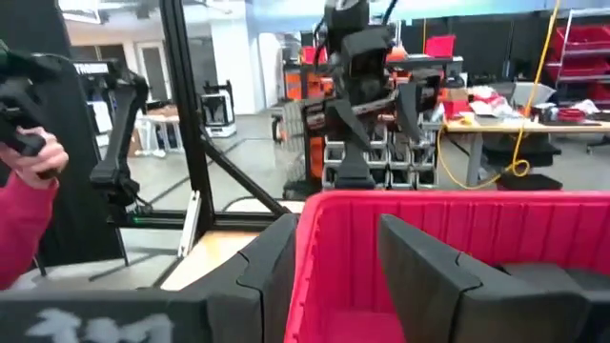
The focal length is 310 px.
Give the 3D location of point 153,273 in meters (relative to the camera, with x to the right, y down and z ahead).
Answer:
(-0.941, 0.622, 1.900)

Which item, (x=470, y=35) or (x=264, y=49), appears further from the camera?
(x=264, y=49)

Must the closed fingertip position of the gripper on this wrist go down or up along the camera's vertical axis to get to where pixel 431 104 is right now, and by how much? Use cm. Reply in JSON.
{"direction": "up", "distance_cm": 11.1}

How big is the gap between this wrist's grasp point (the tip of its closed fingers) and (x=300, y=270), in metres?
0.190

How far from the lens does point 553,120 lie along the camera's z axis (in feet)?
6.810

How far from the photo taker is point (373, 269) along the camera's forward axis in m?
0.442

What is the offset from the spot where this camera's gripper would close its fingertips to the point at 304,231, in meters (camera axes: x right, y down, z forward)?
(-0.013, 0.046, 0.238)

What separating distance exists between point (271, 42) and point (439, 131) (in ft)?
13.232

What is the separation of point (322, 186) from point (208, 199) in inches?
74.77

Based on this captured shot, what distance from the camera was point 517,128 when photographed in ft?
6.447

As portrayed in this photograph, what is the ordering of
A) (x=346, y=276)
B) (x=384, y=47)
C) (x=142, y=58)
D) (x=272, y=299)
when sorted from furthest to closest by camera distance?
(x=142, y=58)
(x=346, y=276)
(x=384, y=47)
(x=272, y=299)

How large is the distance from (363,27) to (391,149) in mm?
1977

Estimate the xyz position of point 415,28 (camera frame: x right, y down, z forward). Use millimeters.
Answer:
(1385, -1850, 3921)

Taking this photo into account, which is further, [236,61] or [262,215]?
[236,61]

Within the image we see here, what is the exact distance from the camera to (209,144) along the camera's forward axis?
0.689 meters

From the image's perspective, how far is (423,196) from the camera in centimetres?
40.6

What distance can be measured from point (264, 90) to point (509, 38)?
373.5cm

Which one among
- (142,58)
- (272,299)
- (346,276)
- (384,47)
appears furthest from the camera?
(142,58)

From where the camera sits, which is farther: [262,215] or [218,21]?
[218,21]

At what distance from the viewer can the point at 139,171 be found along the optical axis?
3.681 meters

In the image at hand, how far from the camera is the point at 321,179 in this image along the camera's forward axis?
8.828ft

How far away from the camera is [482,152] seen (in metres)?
2.502

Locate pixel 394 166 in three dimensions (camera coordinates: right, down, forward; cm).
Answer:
(64.0, -5.1, 226.0)

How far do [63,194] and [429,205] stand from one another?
2.141 meters

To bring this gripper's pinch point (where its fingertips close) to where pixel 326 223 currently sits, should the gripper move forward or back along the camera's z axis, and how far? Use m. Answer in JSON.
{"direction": "forward", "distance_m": 0.307}

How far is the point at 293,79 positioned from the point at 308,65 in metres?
0.248

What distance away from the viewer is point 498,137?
2.487 meters
